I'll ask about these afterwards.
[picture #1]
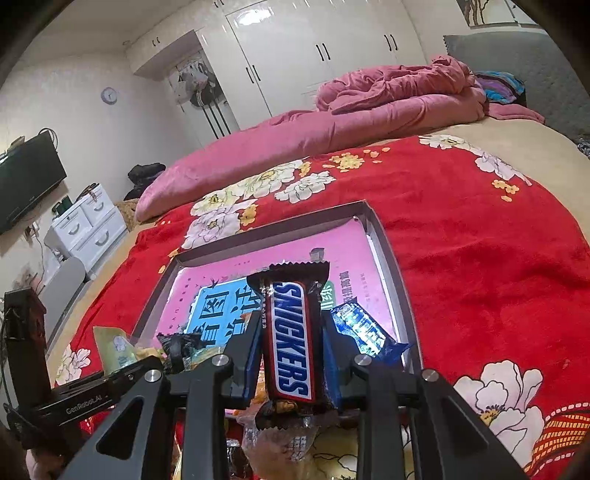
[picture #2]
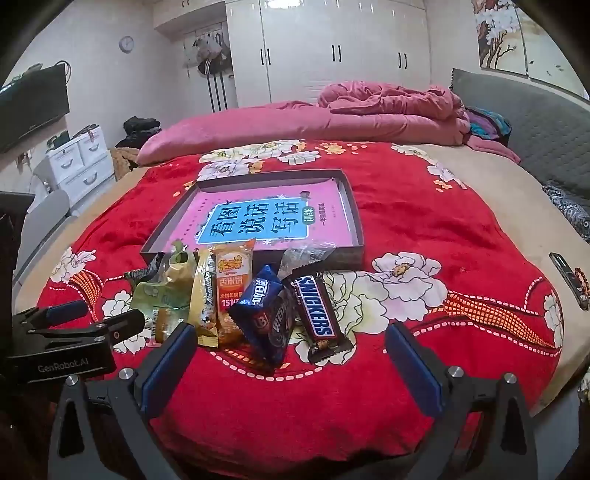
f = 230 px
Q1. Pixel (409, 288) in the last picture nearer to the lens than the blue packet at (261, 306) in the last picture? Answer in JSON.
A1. {"result": false}

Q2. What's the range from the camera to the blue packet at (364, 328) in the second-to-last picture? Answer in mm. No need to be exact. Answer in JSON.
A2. {"result_mm": 148}

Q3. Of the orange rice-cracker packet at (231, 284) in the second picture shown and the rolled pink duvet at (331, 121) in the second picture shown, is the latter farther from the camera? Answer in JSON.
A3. {"result": true}

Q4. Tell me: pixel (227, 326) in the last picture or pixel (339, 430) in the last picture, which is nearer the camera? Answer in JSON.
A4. {"result": "pixel (339, 430) in the last picture"}

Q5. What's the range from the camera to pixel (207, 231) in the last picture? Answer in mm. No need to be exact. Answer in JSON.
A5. {"result_mm": 344}

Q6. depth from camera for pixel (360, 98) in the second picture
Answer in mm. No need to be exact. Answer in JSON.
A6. {"result_mm": 825}

